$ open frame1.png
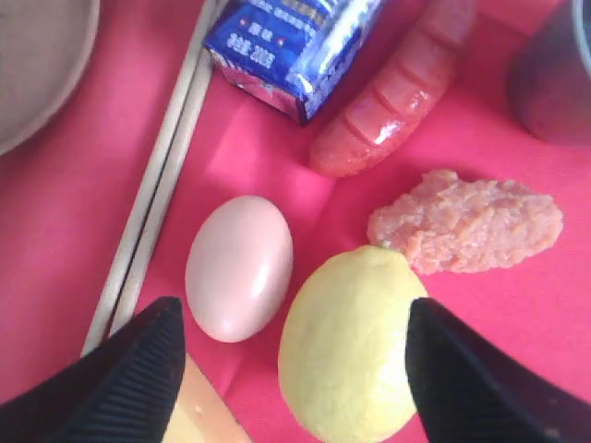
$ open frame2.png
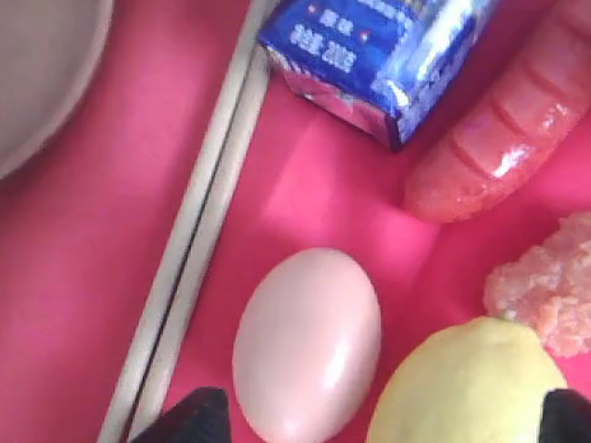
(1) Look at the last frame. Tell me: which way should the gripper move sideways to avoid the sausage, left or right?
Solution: left
